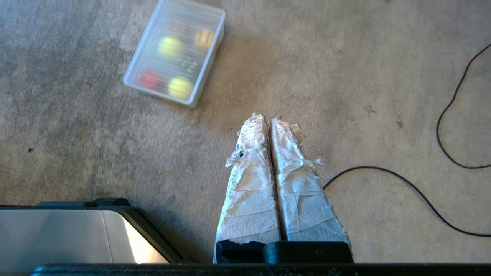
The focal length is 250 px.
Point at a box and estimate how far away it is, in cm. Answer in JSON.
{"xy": [132, 74], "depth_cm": 61.1}
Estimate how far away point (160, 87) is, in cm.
62.2
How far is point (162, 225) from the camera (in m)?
0.61
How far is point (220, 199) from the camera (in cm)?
62.0
